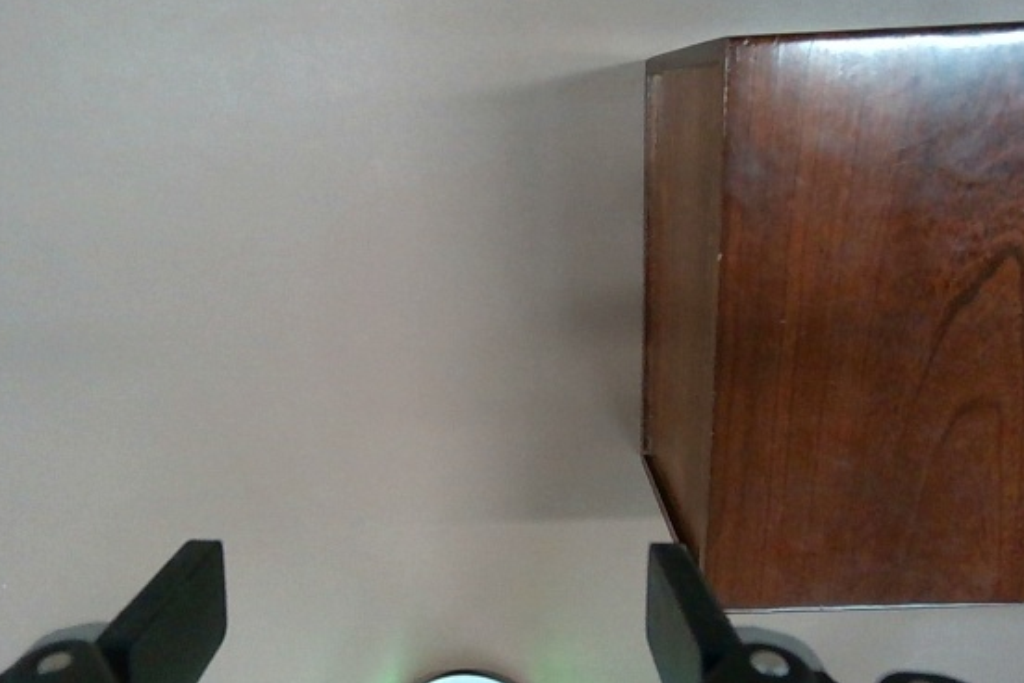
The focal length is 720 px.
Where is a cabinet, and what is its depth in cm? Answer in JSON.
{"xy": [863, 320], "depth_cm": 39.9}
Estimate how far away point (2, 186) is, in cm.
60.6
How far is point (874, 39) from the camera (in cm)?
36.0
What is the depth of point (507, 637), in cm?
71.5
